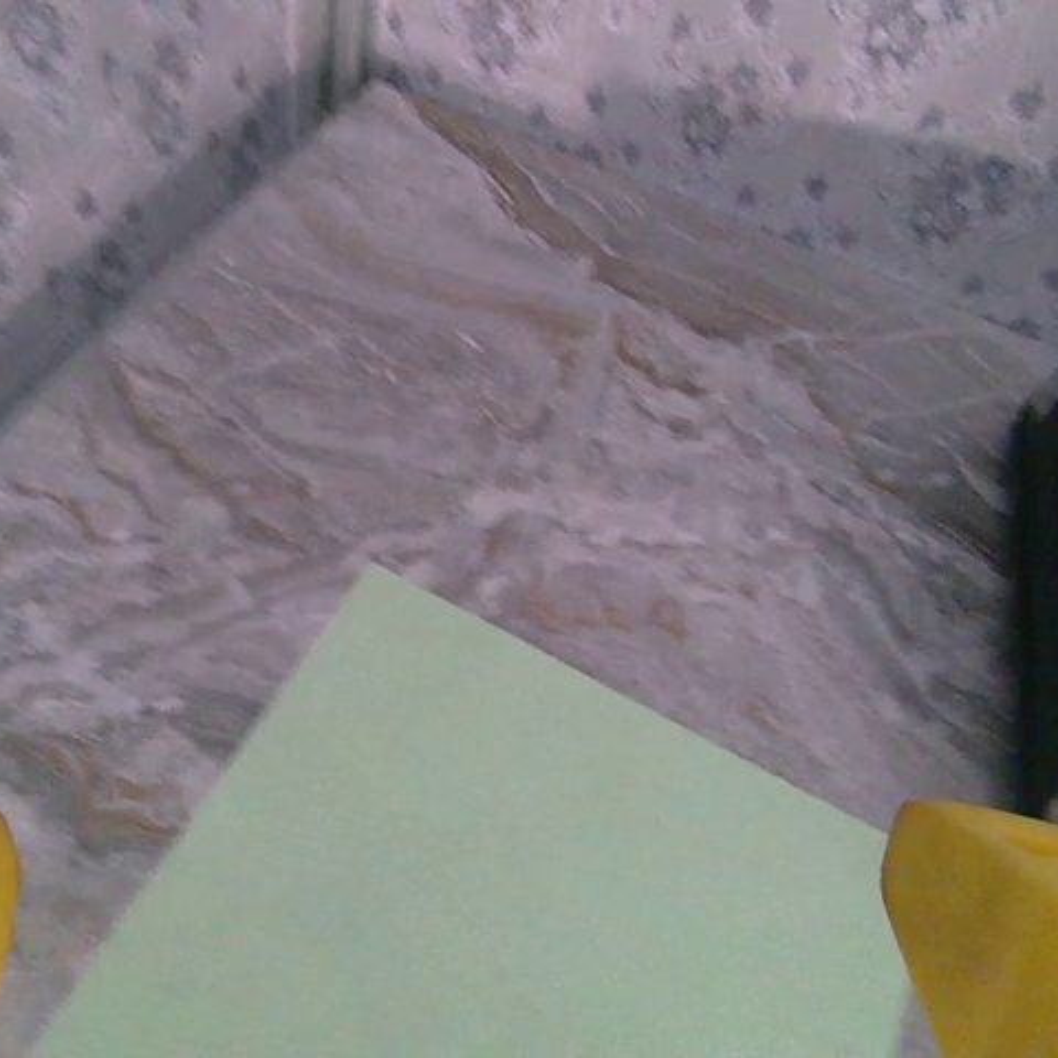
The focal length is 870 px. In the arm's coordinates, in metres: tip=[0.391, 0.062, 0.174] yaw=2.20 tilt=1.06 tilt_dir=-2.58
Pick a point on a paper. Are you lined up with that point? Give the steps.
Paper: at (459, 854)
Where the gripper would land if it went straight down: (367, 1014)
Offset right in the image ≈ 0.025 m
Offset up in the image ≈ 0.041 m
Image right, in the arm's axes = (cos(yaw), sin(yaw)) = (cos(2.20), sin(2.20)) = (-0.589, 0.808)
Image up, in the arm's axes = (-sin(yaw), cos(yaw)) = (-0.808, -0.589)
Move = offset right × image right + offset up × image up = 0.025 × (-0.589, 0.808) + 0.041 × (-0.808, -0.589) = (-0.048, -0.004) m
Target = tip + move = (0.391, 0.062) + (-0.048, -0.004) = (0.343, 0.058) m
Length of the move = √((-0.048)² + (-0.004)²) = 0.048 m
Lined up (within 0.02 m)? 0.048 ≥ 0.02, so no
